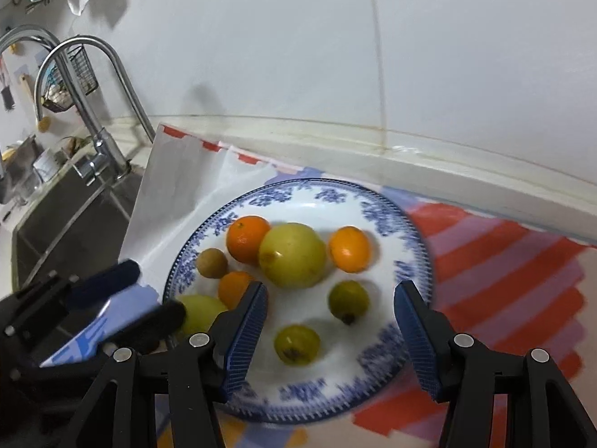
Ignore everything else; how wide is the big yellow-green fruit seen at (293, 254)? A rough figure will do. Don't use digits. two inches
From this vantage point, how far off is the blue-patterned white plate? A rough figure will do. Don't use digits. six inches
